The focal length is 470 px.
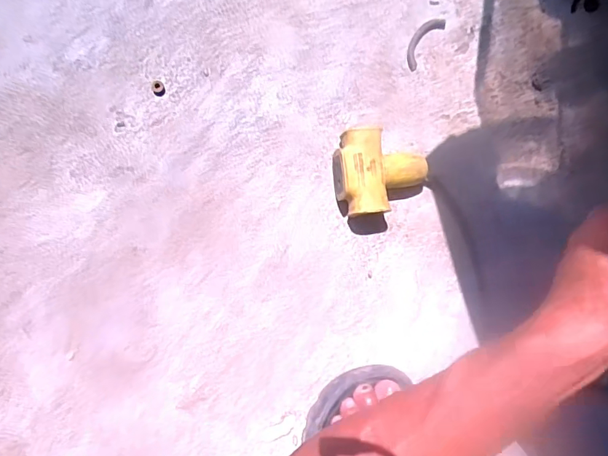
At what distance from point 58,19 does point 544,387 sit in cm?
52.6

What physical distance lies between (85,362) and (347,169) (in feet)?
1.041

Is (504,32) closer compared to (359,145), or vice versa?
(359,145)

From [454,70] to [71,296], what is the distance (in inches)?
18.09

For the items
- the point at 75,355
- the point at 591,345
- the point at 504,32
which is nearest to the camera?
the point at 591,345

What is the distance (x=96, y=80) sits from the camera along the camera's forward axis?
468 mm

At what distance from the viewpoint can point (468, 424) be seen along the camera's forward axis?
0.942 ft

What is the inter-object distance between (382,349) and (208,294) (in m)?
0.186

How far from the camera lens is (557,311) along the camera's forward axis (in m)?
0.289

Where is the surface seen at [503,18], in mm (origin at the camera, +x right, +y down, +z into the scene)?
(219, -231, 534)

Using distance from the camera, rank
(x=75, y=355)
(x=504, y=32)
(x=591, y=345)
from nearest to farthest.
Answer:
1. (x=591, y=345)
2. (x=75, y=355)
3. (x=504, y=32)

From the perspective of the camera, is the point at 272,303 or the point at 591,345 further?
the point at 272,303

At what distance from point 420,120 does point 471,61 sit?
91mm

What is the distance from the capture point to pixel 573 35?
550 mm

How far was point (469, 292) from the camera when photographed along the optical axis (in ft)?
1.662

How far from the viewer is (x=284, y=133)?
0.489 meters

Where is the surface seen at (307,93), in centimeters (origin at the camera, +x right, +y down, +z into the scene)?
(0.3, -14.1, 49.5)

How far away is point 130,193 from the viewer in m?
0.469

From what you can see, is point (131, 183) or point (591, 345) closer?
point (591, 345)

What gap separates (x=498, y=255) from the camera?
0.509 m

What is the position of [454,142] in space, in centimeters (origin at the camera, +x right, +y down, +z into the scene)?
(15.9, -9.1, 51.2)

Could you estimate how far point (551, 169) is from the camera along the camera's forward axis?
1.745 ft

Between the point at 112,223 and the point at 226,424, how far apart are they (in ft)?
0.753
